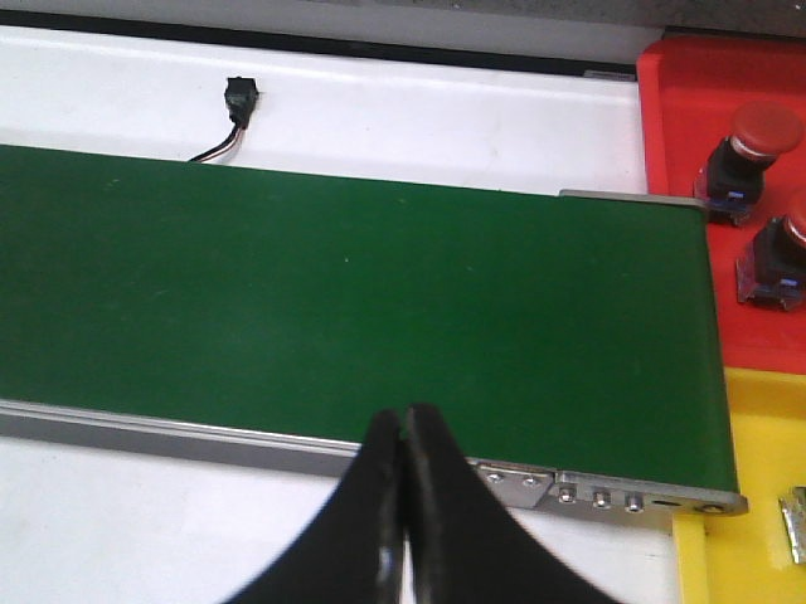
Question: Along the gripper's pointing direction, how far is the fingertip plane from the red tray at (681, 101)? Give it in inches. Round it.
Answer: ~15 in

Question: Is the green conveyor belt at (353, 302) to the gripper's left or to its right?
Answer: Left

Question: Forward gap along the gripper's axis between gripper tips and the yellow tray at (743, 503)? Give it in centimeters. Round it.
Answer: ~11 cm

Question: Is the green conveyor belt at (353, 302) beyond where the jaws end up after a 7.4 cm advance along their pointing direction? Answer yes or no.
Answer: Yes

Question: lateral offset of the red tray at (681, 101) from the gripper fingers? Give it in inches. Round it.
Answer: Right 8 in

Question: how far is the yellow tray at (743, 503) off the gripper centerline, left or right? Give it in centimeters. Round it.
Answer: Right 14 cm

